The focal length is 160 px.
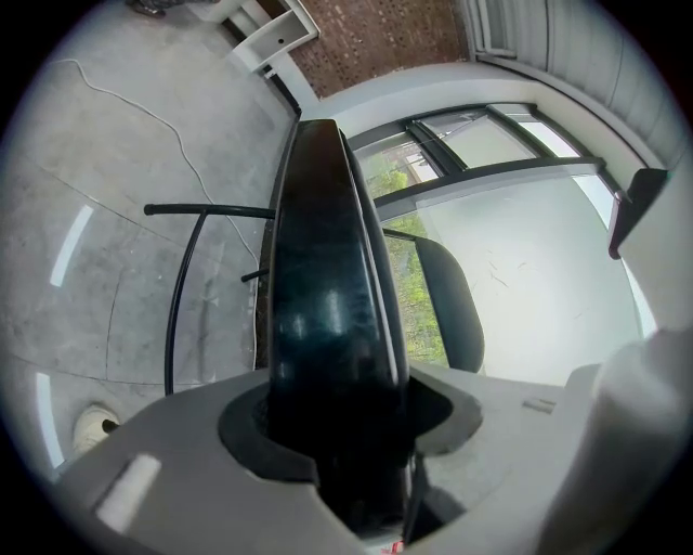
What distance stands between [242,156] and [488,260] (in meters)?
1.30

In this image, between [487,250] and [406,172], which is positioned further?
[406,172]

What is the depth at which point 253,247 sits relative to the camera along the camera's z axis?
642 mm

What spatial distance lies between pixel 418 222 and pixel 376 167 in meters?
0.71

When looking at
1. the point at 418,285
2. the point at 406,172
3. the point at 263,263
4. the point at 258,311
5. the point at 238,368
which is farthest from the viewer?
the point at 406,172

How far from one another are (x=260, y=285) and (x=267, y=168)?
749mm

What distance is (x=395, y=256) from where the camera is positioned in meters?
0.83

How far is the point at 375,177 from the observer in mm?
1127

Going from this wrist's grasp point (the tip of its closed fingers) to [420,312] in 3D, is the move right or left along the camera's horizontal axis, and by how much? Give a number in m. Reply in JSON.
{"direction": "right", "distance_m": 0.326}

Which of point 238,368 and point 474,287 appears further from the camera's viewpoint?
point 474,287

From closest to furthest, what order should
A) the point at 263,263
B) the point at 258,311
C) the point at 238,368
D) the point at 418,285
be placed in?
the point at 238,368 → the point at 258,311 → the point at 263,263 → the point at 418,285

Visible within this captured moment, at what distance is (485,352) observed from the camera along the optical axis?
51.1 centimetres

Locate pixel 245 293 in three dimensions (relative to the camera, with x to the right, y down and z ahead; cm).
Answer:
(-38.7, 4.9, 55.6)

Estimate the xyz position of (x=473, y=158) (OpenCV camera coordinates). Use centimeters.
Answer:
(88.4, -85.6, 82.1)

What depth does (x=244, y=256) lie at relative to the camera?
586mm

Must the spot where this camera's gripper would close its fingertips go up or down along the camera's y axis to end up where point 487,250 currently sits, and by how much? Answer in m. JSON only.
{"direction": "up", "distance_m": 0.188}

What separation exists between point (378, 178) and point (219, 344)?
53.25 inches

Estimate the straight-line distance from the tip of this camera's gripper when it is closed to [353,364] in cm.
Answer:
3.5

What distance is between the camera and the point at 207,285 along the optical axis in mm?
424

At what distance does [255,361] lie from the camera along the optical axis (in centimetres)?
50.5

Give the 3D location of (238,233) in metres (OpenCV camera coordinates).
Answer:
(-0.444, -0.190, 0.580)

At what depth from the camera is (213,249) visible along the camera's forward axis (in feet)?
1.53

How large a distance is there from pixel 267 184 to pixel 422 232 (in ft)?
2.94

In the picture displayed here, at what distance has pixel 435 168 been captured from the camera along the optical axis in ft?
2.80

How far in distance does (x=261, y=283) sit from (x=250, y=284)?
0.141 ft

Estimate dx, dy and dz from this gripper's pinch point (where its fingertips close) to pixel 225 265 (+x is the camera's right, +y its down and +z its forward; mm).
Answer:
(-443, -108, 393)

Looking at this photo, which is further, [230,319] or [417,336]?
[417,336]
